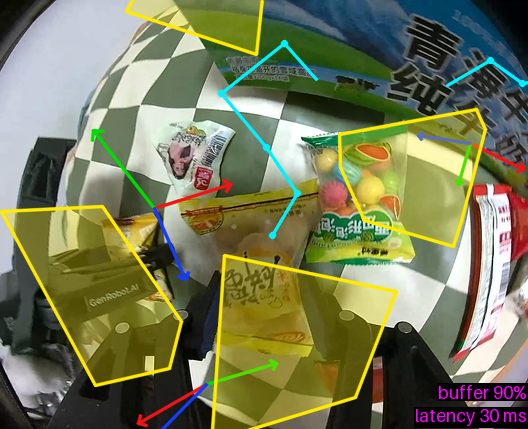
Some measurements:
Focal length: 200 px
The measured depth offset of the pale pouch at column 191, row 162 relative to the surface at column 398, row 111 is 5.7cm.
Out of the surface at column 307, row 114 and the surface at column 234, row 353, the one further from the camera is the surface at column 234, row 353.
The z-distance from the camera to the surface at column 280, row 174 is 14.4cm.
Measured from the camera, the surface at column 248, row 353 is 16.4cm away.
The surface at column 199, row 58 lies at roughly 15.5cm from the camera.
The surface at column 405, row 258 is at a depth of 11.2cm.
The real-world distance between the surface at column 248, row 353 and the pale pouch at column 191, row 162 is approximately 17.9cm.
